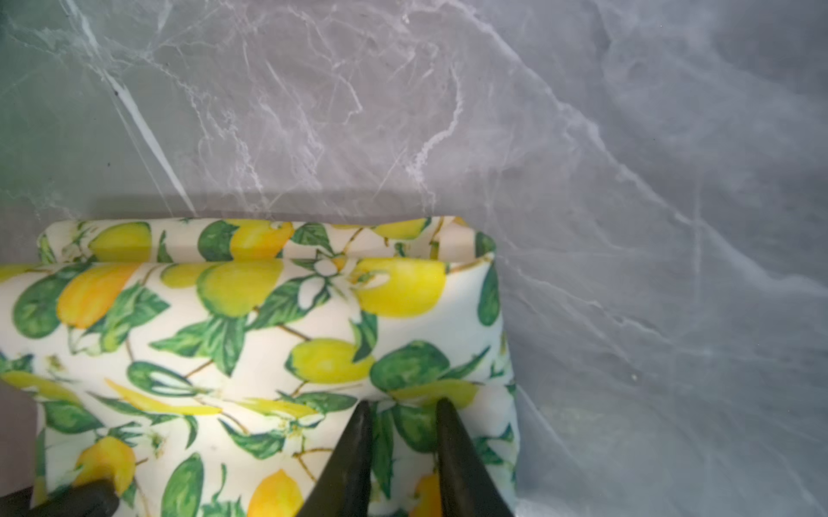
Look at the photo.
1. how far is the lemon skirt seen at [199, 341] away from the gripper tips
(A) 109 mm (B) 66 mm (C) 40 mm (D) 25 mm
(B) 66 mm
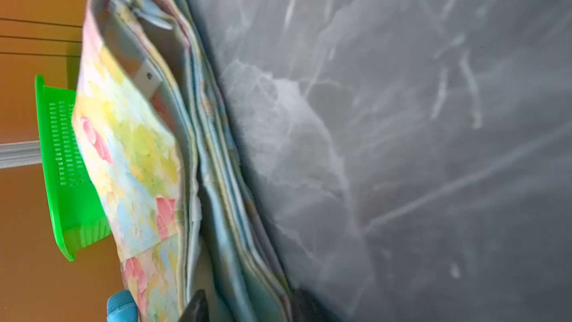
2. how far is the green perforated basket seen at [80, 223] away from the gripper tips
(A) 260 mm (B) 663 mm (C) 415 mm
(C) 415 mm
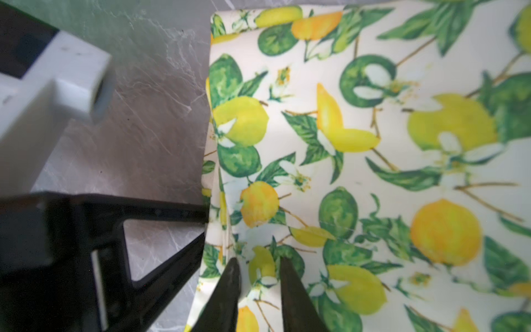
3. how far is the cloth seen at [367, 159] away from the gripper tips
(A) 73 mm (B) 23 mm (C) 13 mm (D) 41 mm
(A) 73 mm
